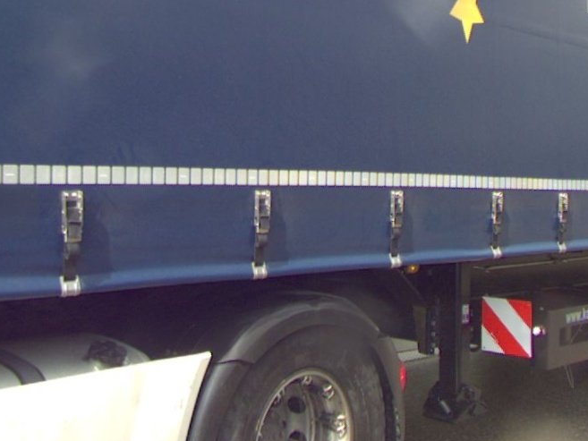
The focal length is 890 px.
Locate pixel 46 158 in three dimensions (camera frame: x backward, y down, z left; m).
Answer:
(-2.42, -0.17, 0.70)

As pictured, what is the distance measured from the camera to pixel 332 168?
329cm

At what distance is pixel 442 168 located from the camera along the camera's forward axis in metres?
3.95

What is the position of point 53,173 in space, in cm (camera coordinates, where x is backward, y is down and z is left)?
(-239, -12, 67)

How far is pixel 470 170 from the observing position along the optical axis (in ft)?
13.6

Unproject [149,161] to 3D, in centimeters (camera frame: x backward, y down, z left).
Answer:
(-268, -18, 45)

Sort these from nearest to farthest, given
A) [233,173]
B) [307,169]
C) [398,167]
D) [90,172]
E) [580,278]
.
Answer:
[90,172]
[233,173]
[307,169]
[398,167]
[580,278]

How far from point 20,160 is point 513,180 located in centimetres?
274

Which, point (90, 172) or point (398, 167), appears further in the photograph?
point (398, 167)

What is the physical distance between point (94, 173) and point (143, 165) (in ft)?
0.59

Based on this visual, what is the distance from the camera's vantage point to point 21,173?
232 cm

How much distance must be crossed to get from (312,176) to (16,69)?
1.21 metres

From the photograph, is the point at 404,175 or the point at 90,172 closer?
the point at 90,172

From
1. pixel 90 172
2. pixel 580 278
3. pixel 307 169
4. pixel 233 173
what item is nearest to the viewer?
pixel 90 172

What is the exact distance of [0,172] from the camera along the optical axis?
7.37 feet

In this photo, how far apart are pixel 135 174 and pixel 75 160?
21cm

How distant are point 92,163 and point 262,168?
2.30 ft

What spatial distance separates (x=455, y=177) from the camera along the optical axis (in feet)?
13.3

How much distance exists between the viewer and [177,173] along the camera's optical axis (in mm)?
2732

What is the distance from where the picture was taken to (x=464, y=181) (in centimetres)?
408

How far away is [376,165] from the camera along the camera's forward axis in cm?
348

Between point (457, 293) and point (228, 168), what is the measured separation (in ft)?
8.12
